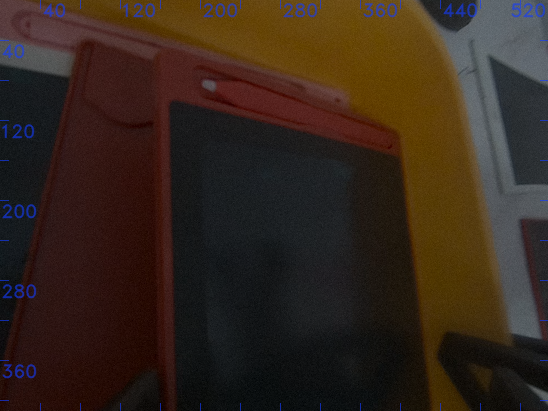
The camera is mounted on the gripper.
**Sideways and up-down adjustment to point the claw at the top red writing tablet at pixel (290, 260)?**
0.014m left, 0.000m up

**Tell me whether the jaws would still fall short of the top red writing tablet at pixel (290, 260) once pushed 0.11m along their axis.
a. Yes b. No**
b

